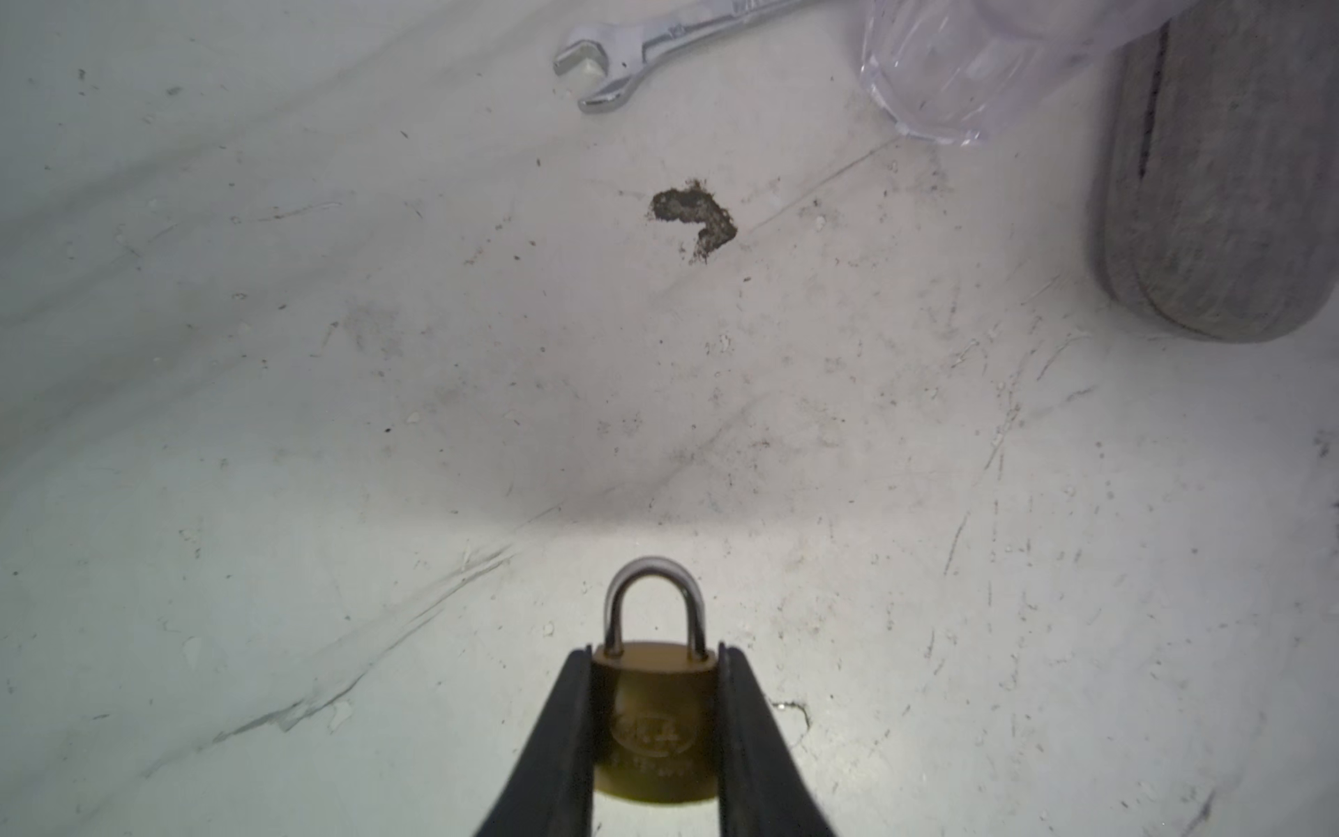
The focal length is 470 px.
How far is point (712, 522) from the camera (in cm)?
16.5
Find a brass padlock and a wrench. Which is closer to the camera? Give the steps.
Brass padlock: pixel (653, 681), depth ~ 8.1 cm
Wrench: pixel (625, 47), depth ~ 16.9 cm
Comparison: 8.1 < 16.9
Closer to the camera: brass padlock
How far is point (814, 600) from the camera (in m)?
0.163
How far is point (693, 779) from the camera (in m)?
0.064
